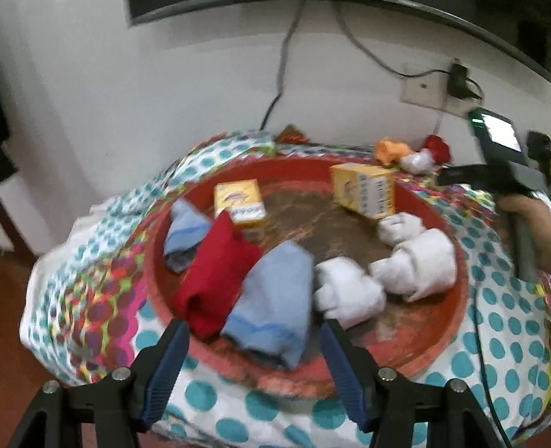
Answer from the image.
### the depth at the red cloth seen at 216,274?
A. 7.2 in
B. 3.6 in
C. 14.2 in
A

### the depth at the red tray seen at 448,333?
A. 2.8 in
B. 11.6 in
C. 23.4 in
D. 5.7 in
D

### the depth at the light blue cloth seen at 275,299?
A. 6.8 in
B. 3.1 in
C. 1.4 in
A

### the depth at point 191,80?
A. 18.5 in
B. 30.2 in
A

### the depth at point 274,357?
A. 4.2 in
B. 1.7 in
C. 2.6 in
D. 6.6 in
D

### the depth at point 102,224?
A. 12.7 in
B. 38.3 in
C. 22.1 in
C

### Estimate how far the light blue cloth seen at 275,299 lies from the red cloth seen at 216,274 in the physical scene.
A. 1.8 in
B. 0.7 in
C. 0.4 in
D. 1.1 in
A

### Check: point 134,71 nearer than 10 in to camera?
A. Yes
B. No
B

